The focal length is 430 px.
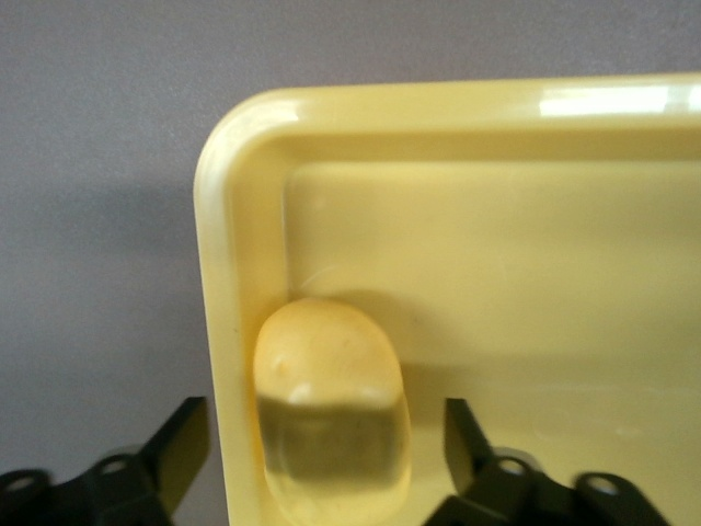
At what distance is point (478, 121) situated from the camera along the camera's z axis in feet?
0.449

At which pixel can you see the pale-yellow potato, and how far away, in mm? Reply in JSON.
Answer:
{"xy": [329, 416], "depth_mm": 155}

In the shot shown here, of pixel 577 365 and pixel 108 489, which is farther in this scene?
pixel 577 365

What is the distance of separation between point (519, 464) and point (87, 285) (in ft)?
0.684

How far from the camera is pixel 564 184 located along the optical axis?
0.505 feet

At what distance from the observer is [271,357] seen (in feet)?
0.525

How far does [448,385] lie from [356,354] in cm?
5.1

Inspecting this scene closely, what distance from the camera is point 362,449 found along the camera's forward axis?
15.9 centimetres

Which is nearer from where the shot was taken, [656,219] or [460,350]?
[656,219]

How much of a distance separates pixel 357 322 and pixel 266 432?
54 millimetres

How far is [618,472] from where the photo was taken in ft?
0.578

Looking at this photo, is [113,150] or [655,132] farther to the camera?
[113,150]

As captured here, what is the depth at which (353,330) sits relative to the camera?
0.161 metres

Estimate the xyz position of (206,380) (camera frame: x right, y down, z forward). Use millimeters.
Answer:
(-74, 57, 212)

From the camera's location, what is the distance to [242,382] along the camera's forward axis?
18.4 centimetres

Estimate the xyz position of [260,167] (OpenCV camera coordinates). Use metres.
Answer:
(-0.037, -0.039, 0.166)

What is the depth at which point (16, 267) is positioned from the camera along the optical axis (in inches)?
8.57

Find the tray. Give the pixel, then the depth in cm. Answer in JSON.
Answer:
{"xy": [493, 263], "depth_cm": 16.6}

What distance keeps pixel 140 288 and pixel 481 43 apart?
18.2 cm
